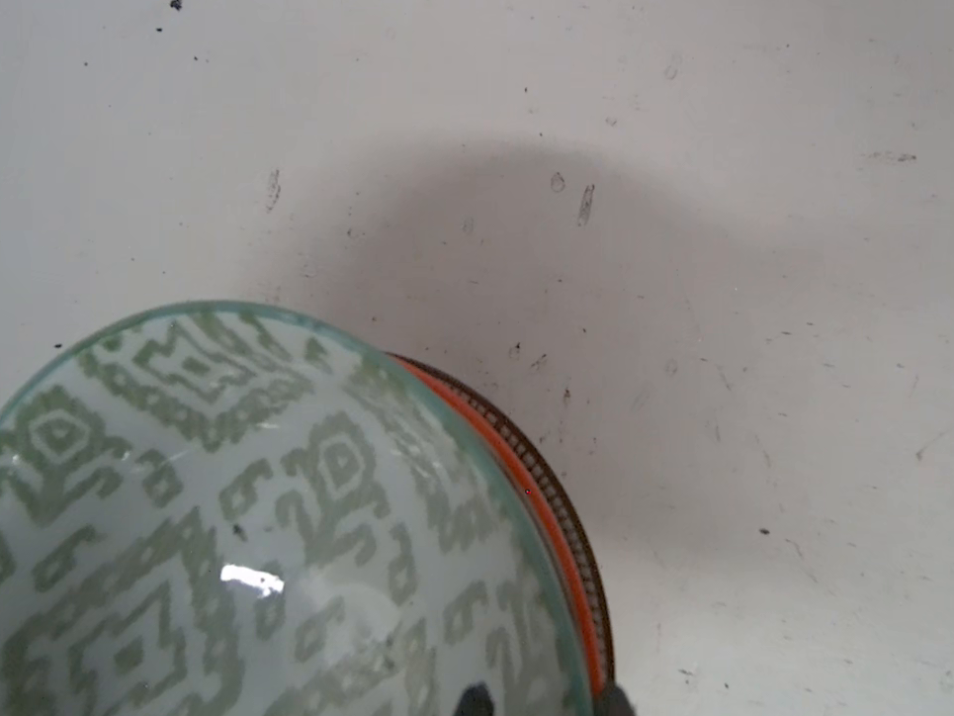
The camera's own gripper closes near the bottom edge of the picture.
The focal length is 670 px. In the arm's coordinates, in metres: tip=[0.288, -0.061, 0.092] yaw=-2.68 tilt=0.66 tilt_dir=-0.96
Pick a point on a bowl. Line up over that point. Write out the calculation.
Bowl: at (153, 668)
Going straight down, the gripper lands at: (571, 598)
Offset right in the image ≈ -0.076 m
Offset up in the image ≈ -0.002 m
Image right, in the arm's axes = (cos(yaw), sin(yaw)) = (cos(-2.68), sin(-2.68)) = (-0.895, -0.445)
Image up, in the arm's axes = (-sin(yaw), cos(yaw)) = (0.445, -0.895)
Move = offset right × image right + offset up × image up = -0.076 × (-0.895, -0.445) + (-0.002) × (0.445, -0.895) = (0.067, 0.036) m
Goal = tip + move = (0.288, -0.061) + (0.067, 0.036) = (0.355, -0.025) m
Length of the move = √(0.067² + 0.036²) = 0.076 m
Lined up before moving (within 0.02 m)? 0.076 ≥ 0.02, so no
